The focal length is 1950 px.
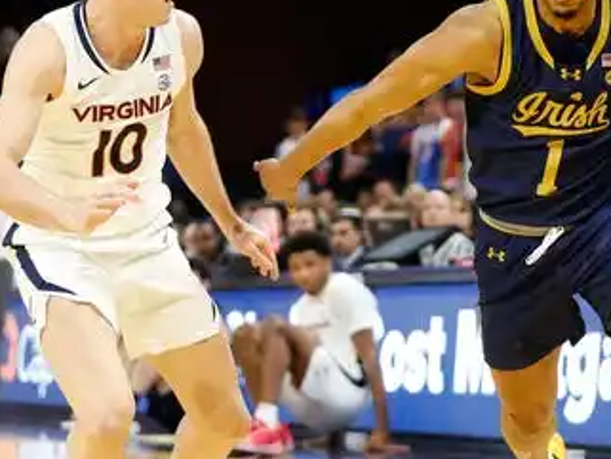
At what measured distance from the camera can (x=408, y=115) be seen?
64.6 feet

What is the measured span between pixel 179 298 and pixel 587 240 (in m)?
1.22

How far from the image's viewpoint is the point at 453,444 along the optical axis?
35.9 ft

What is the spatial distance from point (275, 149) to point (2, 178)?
2170cm

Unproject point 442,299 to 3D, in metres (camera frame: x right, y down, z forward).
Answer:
(0.77, 0.40, 10.96)

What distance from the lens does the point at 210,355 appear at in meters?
5.86

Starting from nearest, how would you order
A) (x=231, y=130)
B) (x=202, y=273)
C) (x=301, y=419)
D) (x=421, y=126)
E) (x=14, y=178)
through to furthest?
(x=14, y=178), (x=301, y=419), (x=202, y=273), (x=421, y=126), (x=231, y=130)

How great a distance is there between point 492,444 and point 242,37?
16759 millimetres

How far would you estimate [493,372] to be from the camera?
5966 mm

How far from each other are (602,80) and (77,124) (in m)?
1.53

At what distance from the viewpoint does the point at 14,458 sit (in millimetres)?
11062

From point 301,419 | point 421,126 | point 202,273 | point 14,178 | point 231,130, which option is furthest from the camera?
point 231,130

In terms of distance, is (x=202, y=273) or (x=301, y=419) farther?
(x=202, y=273)

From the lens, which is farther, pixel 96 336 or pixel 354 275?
pixel 354 275

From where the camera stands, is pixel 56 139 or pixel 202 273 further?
pixel 202 273

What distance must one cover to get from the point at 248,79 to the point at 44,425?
13.1 metres

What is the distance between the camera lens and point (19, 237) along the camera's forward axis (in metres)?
5.87

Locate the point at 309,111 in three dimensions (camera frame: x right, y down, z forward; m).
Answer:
(0.05, -1.60, 26.55)

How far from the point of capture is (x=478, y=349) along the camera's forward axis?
10594 millimetres

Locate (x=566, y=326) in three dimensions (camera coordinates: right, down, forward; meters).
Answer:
(0.77, 0.29, 5.75)

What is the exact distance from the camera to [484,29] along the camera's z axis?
560cm

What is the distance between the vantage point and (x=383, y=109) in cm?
567

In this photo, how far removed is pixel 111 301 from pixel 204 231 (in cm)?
910
